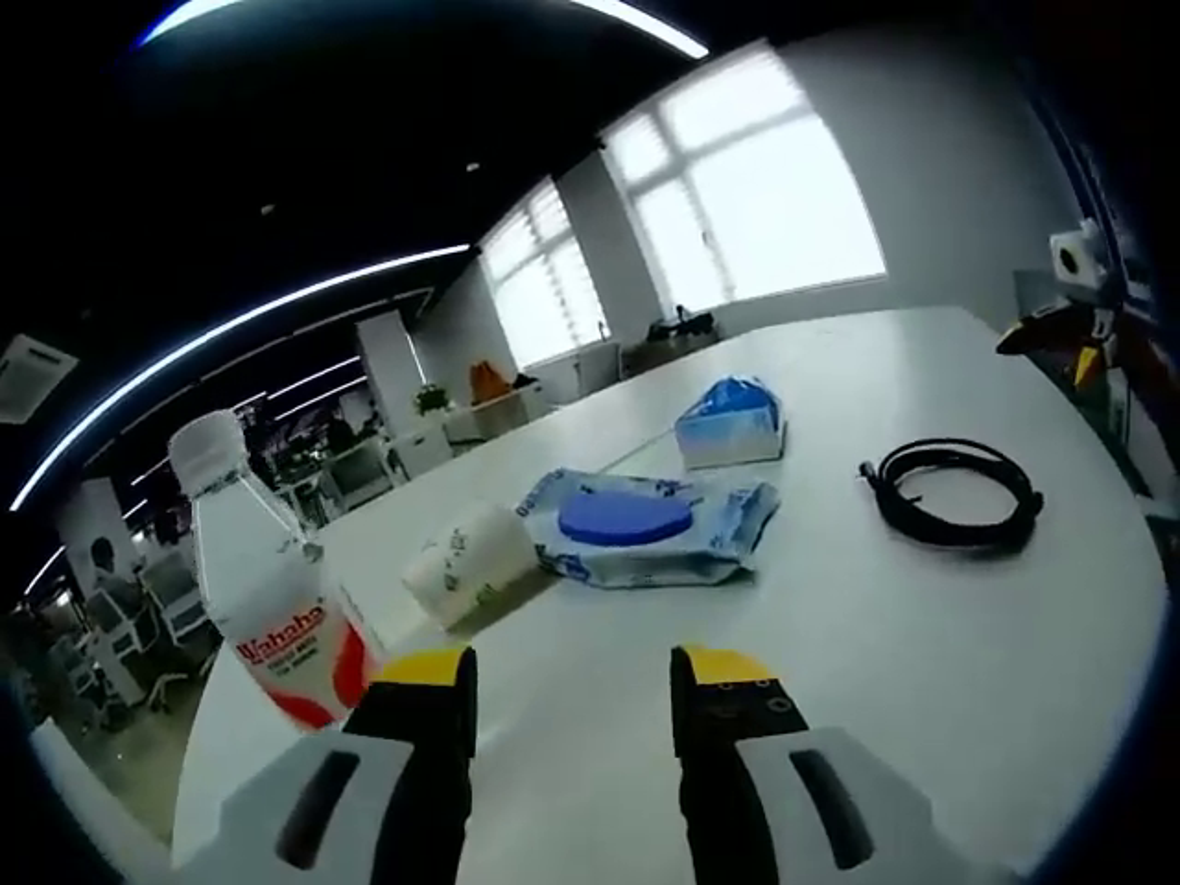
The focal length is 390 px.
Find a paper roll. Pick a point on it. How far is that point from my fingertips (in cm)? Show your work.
Where the fingertips would meet: at (576, 619), depth ≈ 12.4 cm
Paper roll: at (482, 554), depth ≈ 25.2 cm
Forward = object depth - fingertip depth = 25.2 - 12.4 = 12.8 cm
Right of the fingertips ≈ -6.6 cm
Down from the fingertips ≈ 0.7 cm
Straight-line distance = sqrt(forward^2 + right^2 + down^2) = sqrt(12.8^2 + (-6.6)^2 + 0.7^2) = 14.4 cm
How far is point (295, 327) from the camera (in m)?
4.02
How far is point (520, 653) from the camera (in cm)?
20.9
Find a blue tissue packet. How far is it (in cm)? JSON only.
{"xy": [707, 552], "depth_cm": 21.0}
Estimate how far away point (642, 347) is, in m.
2.82
